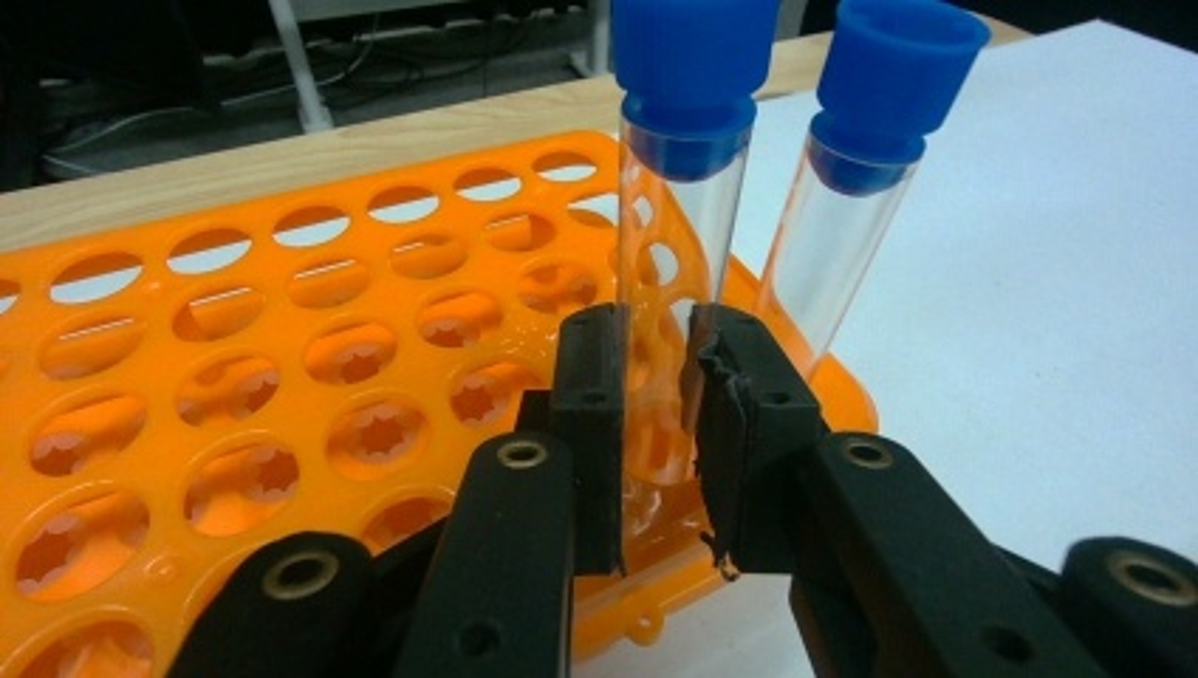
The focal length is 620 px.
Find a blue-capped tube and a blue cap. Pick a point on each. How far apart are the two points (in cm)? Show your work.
Blue-capped tube: at (908, 43), depth ≈ 6.5 cm
Blue cap: at (693, 46), depth ≈ 5.2 cm
Offset across the image ≈ 2.6 cm
Depth offset = 6.5 - 5.2 = 1.3 cm
Distance = √(offset across the image² + depth offset²) = √(2.6² + 1.3²) = 2.9 cm
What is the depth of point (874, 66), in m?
0.067
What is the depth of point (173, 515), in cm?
9.7
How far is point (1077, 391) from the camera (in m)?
0.186
